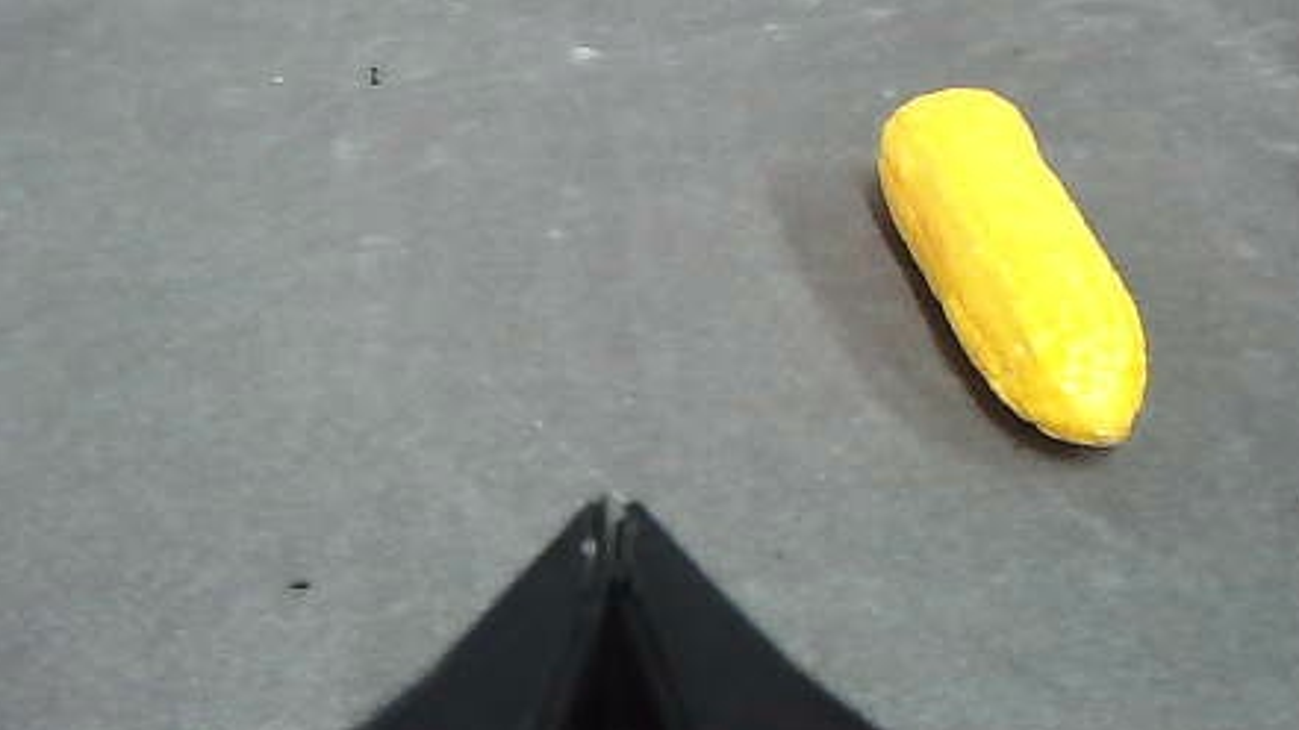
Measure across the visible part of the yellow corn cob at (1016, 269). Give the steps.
Actual span ≈ 3.9 cm
Endpoints: (946, 312), (1087, 227)
Apparent span = √((1087 - 946)² + (312 - 227)²) = 165 px
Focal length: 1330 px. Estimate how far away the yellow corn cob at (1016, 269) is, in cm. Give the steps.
Distance = focal length × actual span / apparent span = 1330 × 3.9 / 165 = 31.4 cm
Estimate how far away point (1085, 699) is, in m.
0.25
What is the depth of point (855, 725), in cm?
8.8
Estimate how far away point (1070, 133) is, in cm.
43.5
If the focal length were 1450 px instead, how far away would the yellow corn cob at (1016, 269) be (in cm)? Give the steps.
Distance = focal length × actual span / apparent span = 1450 × 3.9 / 165 = 34.3 cm
